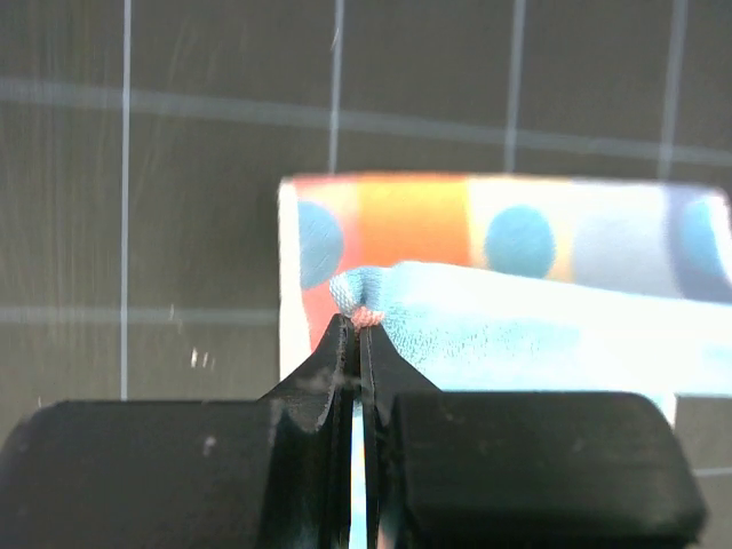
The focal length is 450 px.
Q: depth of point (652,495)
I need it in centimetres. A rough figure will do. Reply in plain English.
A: The range from the camera to point (652,495) is 3 centimetres.
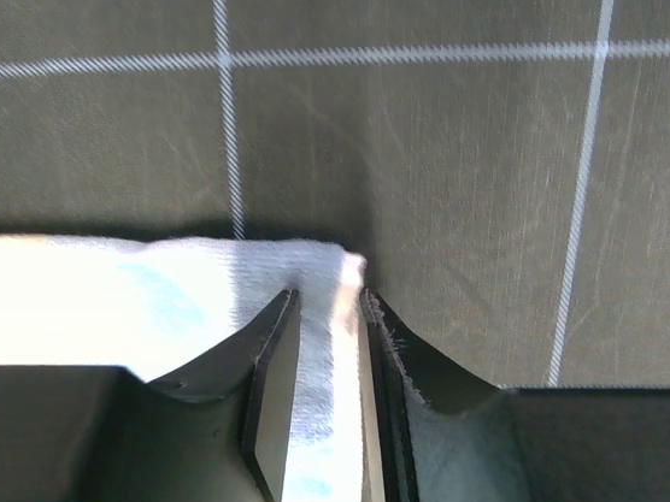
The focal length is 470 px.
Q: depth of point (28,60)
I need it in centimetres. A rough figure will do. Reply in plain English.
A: The range from the camera to point (28,60) is 14 centimetres.
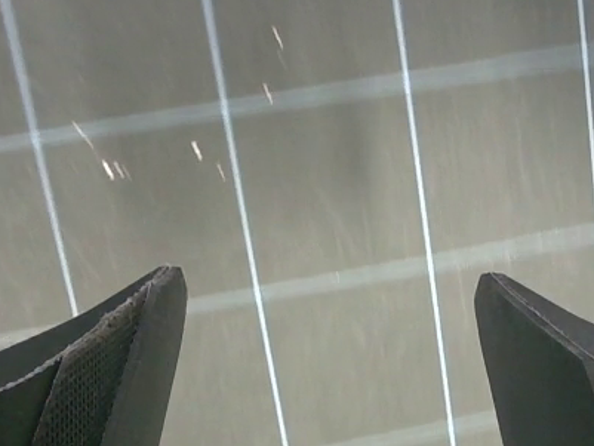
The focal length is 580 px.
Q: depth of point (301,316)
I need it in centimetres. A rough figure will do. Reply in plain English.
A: The range from the camera to point (301,316) is 35 centimetres.
